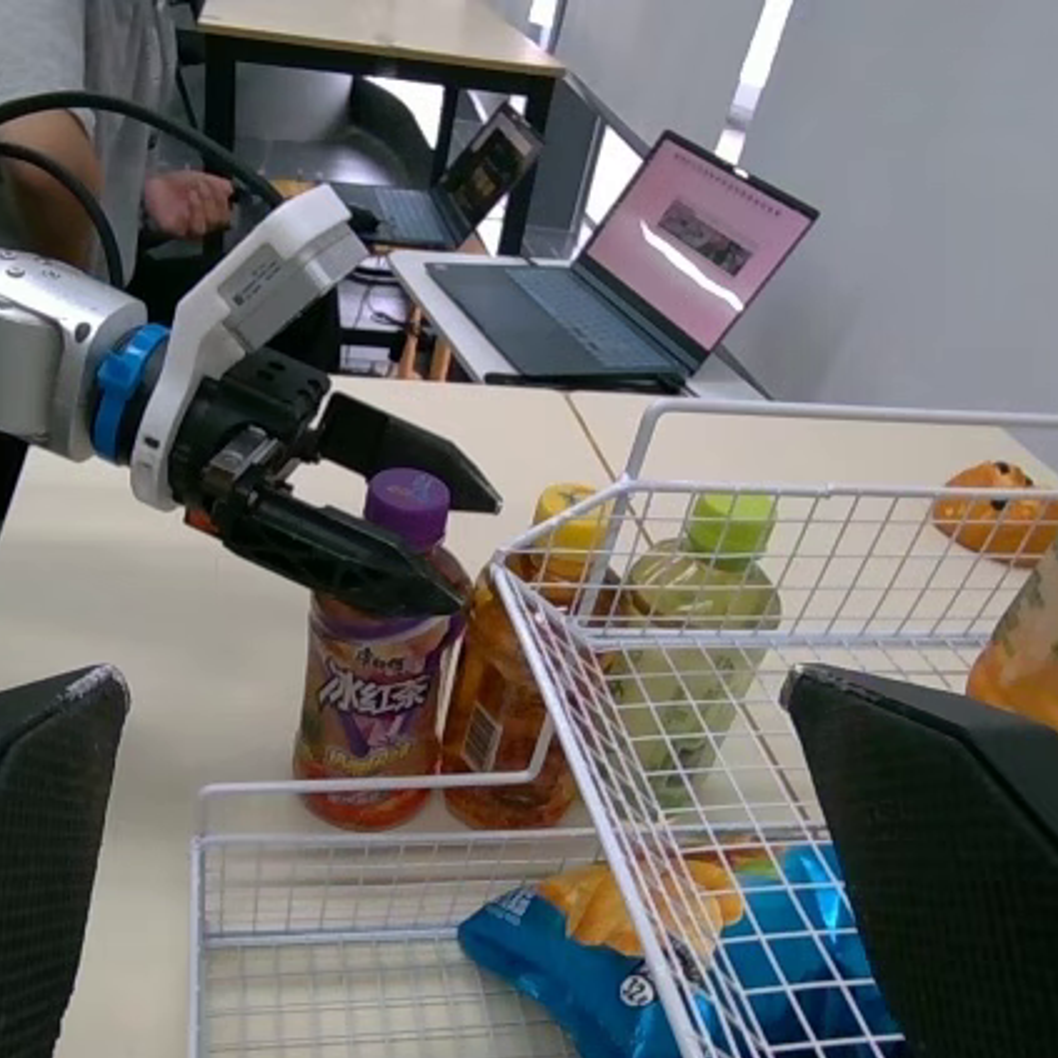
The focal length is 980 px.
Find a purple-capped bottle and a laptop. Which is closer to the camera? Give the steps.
Purple-capped bottle: pixel (371, 699), depth ≈ 35.4 cm
Laptop: pixel (694, 238), depth ≈ 114.4 cm
Depths: 35.4 < 114.4
Closer to the camera: purple-capped bottle
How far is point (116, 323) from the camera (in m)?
0.322
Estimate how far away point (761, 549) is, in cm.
35.3
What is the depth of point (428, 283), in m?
1.212
